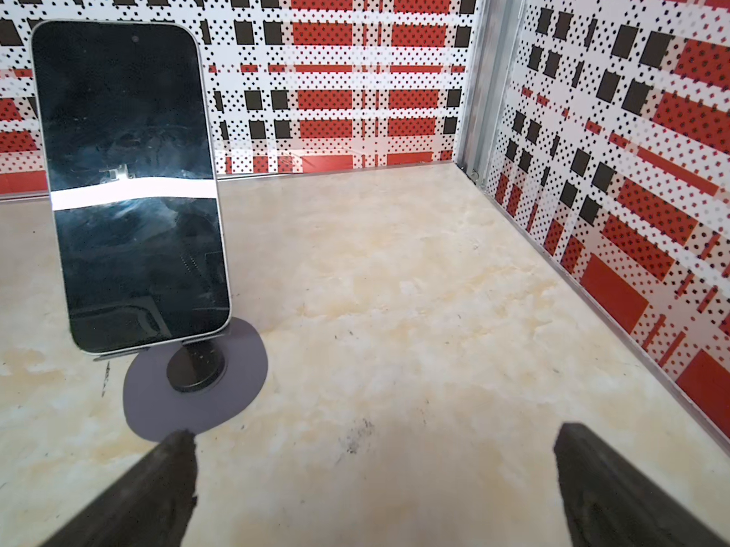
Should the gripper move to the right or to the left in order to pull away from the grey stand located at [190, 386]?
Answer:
Right
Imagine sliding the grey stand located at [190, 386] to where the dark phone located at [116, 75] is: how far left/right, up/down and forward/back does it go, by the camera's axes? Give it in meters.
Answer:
Left: 0.013 meters, up: 0.156 meters, back: 0.046 meters
